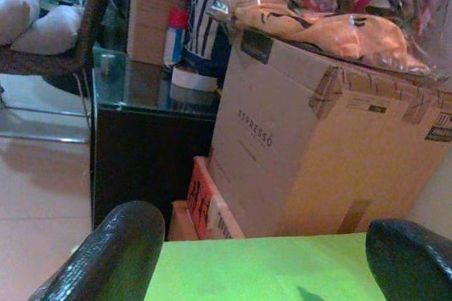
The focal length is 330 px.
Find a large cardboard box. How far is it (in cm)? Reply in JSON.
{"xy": [329, 146], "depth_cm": 47.1}
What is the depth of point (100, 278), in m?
0.06
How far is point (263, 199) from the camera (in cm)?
57.1
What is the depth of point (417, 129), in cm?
52.1
